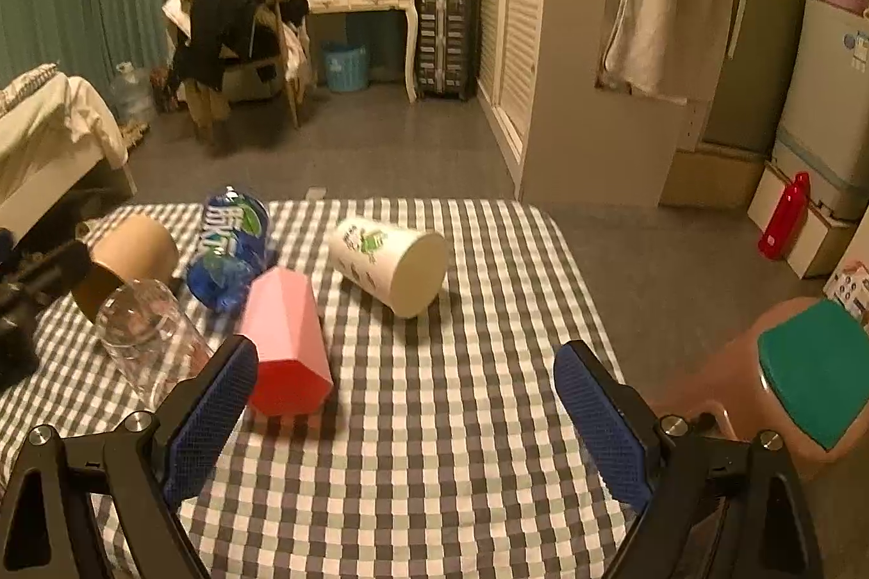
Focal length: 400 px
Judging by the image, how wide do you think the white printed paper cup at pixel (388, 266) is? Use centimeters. 6.0cm
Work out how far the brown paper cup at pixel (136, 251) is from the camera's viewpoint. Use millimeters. 275mm
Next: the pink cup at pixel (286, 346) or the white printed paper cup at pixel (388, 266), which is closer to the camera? the pink cup
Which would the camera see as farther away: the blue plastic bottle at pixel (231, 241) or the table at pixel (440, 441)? the blue plastic bottle
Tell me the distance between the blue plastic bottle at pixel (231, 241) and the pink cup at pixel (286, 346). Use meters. 0.116m
